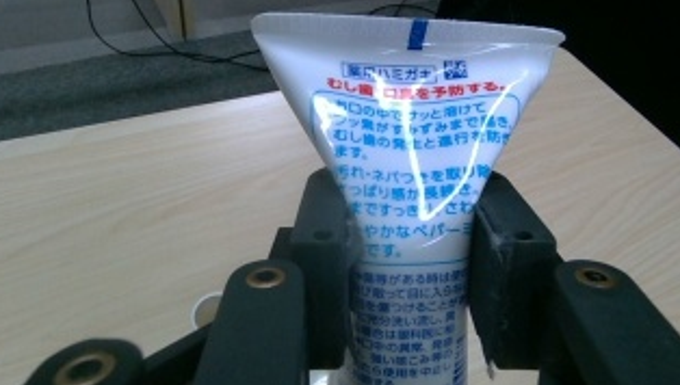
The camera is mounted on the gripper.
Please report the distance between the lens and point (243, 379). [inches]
2.1
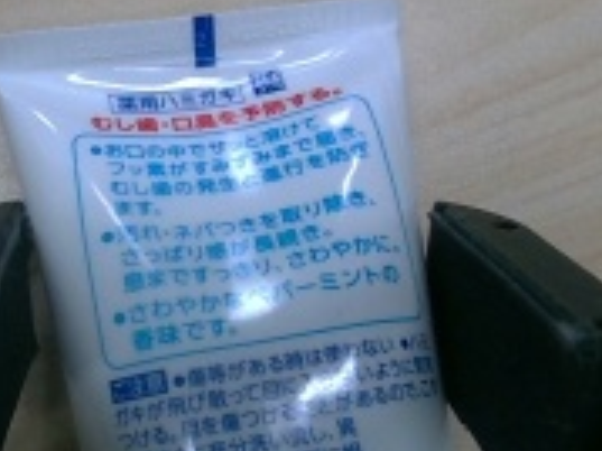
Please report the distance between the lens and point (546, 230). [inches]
4.9
